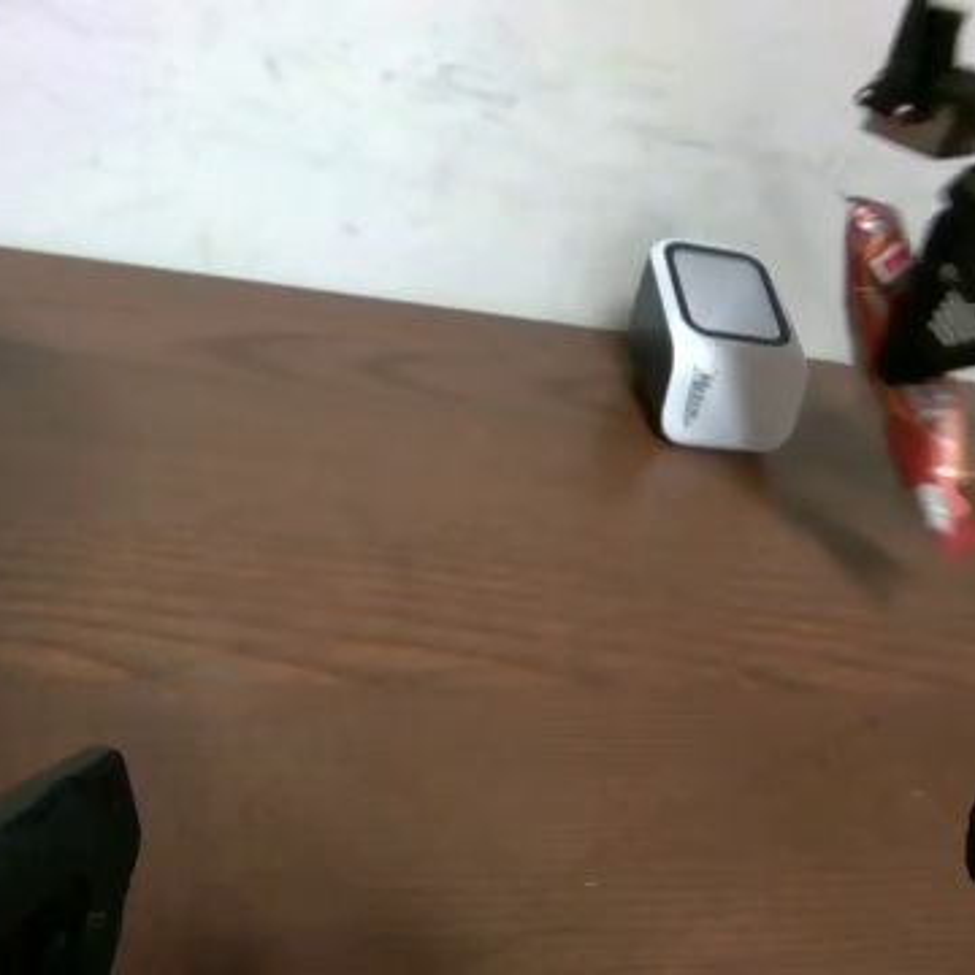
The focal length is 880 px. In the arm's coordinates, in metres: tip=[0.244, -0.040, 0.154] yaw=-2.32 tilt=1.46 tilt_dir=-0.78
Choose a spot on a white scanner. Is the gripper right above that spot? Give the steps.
White scanner: at (719, 380)
Where the gripper would land: below the image
Error right in the image ≈ 0.124 m
Error up in the image ≈ 0.383 m
Image right, in the arm's axes = (cos(yaw), sin(yaw)) = (cos(-2.32), sin(-2.32)) = (-0.681, -0.732)
Image up, in the arm's axes = (-sin(yaw), cos(yaw)) = (0.732, -0.681)
Move = error right × image right + error up × image up = 0.124 × (-0.681, -0.732) + 0.383 × (0.732, -0.681) = (0.196, -0.352) m
Target = tip + move = (0.244, -0.040) + (0.196, -0.352) = (0.440, -0.392) m
Distance to move = √(0.196² + (-0.352)²) = 0.403 m
Lined up (within 0.02 m)? 0.403 ≥ 0.02, so no
